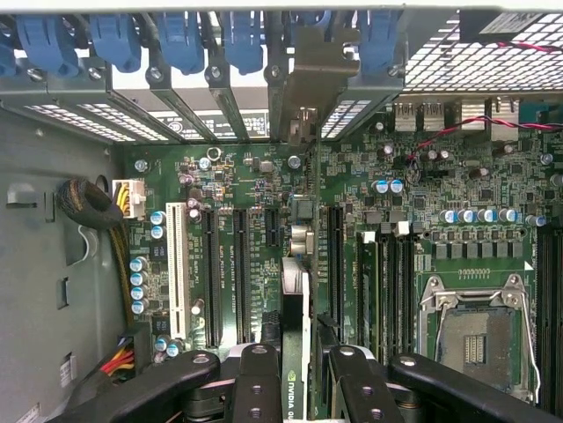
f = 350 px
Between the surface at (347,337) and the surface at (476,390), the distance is 6 in.
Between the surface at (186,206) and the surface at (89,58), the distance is 5 in.
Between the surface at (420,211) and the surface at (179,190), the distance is 6 in.
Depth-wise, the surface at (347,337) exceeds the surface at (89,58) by 5 in.
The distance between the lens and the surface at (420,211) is 9 in.
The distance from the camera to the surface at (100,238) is 8 in.
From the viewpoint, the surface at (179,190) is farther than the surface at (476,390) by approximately 6 in.
